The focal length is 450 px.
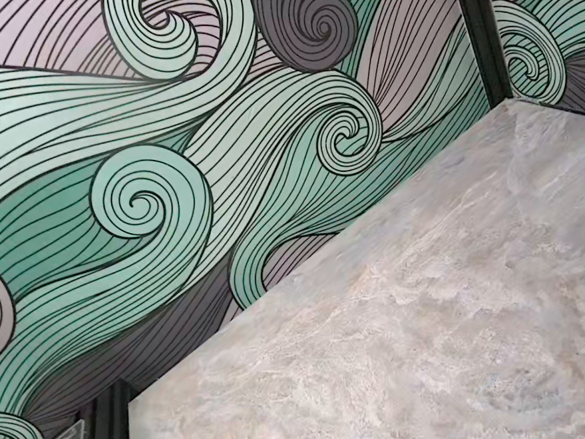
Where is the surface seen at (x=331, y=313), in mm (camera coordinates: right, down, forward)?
(53, 111, 555)

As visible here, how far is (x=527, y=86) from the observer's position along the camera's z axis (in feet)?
2.204

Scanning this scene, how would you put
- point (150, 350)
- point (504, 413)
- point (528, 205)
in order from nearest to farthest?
1. point (504, 413)
2. point (528, 205)
3. point (150, 350)

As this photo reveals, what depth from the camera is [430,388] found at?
0.407 meters

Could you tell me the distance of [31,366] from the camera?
2.182 ft

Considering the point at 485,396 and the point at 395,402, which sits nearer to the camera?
the point at 485,396

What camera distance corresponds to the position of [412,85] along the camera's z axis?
27.11 inches

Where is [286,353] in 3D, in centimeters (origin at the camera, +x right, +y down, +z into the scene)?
(-0.3, 15.5, 55.1)

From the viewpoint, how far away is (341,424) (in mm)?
434

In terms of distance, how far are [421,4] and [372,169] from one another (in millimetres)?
235

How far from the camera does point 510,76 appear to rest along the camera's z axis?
2.282ft

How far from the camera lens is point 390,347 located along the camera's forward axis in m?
0.467

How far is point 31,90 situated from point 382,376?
487mm

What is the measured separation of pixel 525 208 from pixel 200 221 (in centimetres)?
43.4

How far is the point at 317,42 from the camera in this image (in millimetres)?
626

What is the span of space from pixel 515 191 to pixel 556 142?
0.094 meters

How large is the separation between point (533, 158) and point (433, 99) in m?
0.205

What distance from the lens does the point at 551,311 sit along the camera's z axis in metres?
0.390

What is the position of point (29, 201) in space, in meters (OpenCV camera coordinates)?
(-0.311, -0.018, 0.594)

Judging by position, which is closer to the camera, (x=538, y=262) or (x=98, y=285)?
(x=538, y=262)

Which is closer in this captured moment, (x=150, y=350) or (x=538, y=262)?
(x=538, y=262)

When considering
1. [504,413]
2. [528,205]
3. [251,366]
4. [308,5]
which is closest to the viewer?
[504,413]

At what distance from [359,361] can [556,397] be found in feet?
0.659
